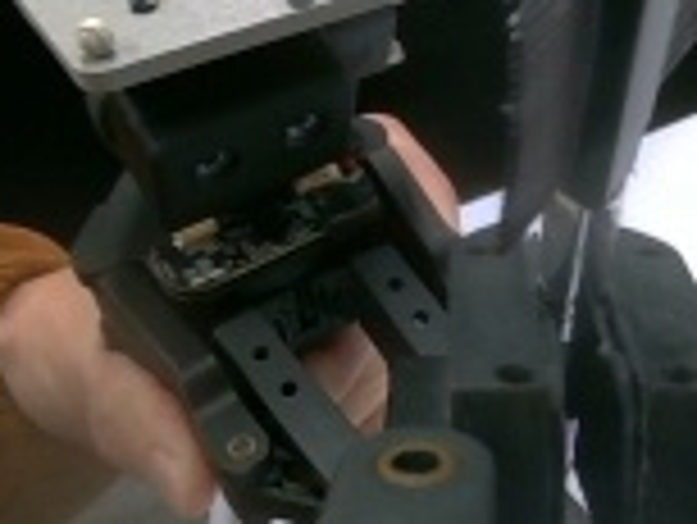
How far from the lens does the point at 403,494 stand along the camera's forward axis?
6.6cm

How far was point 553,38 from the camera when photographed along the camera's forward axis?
7.9 centimetres

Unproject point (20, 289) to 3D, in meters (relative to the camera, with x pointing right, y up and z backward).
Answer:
(-0.095, -0.008, -0.304)

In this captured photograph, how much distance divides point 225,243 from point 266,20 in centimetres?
5.2

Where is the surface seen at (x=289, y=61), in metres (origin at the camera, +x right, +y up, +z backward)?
(-0.011, 0.038, -0.189)

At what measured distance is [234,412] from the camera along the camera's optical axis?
18.2 centimetres

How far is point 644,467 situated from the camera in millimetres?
76

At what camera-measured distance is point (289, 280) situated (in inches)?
8.06

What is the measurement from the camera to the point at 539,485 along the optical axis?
0.08 m

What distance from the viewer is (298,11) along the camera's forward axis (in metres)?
0.17

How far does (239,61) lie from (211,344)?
53 millimetres

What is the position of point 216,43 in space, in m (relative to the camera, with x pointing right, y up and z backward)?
(-0.021, 0.036, -0.168)

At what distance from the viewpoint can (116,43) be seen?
0.545 ft

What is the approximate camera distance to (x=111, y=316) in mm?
203

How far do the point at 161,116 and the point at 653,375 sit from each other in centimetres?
12.6
